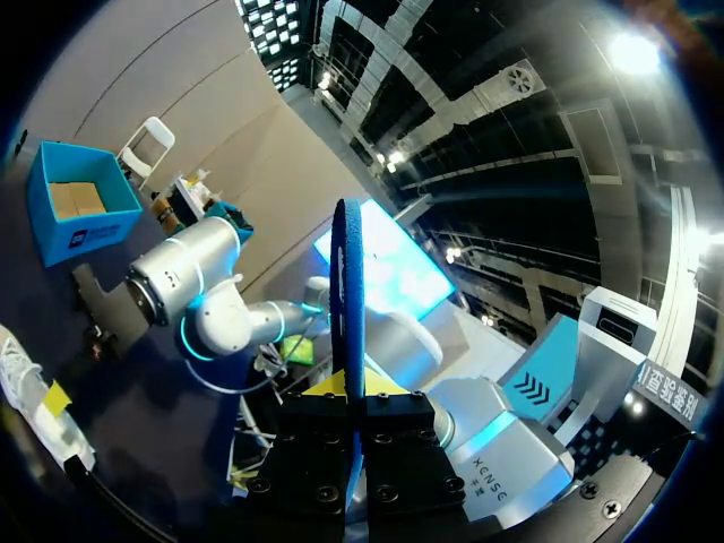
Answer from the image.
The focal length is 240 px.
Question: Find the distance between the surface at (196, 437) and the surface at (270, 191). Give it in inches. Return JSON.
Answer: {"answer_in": 85.1}

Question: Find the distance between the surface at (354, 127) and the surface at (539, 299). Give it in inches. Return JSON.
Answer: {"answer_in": 264.3}

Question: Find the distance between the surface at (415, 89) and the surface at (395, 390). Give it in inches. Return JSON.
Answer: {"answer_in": 212.3}

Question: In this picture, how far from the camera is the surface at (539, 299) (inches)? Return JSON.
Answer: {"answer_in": 178.3}

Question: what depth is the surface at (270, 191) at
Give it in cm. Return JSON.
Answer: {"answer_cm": 209.8}

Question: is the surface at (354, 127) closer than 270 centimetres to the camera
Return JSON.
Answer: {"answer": false}

